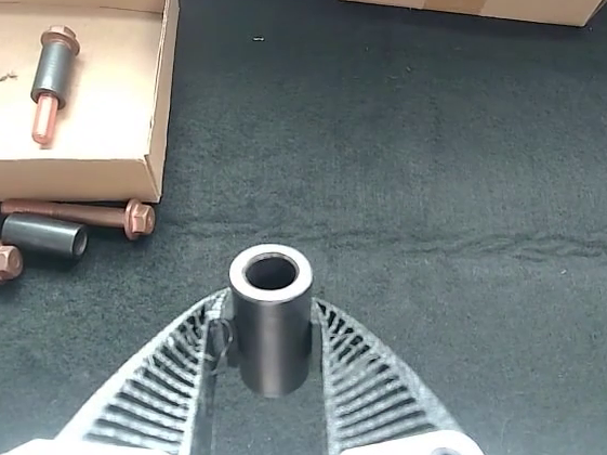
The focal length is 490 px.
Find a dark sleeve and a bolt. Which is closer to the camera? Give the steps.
Dark sleeve: at (269, 320), depth ≈ 11.1 cm
Bolt: at (79, 212), depth ≈ 25.2 cm
Depths: 11.1 < 25.2
Closer to the camera: dark sleeve
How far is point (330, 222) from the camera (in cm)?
27.2
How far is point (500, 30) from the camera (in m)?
0.357
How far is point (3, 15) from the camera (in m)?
0.316
